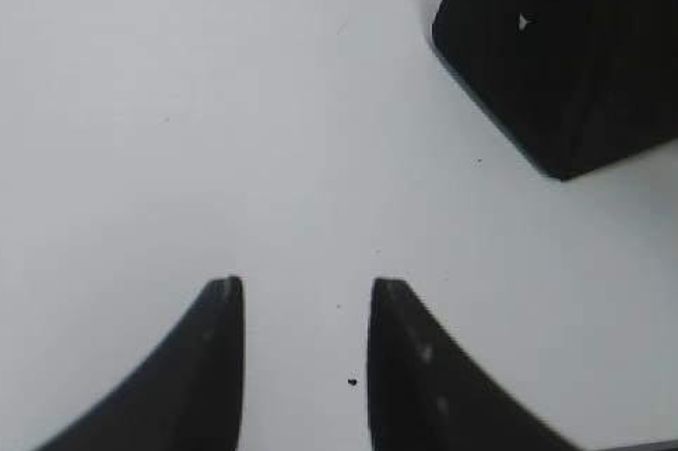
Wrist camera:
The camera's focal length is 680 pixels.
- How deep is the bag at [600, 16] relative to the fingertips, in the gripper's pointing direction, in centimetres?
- Approximately 25.3 centimetres.
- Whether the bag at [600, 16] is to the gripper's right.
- yes
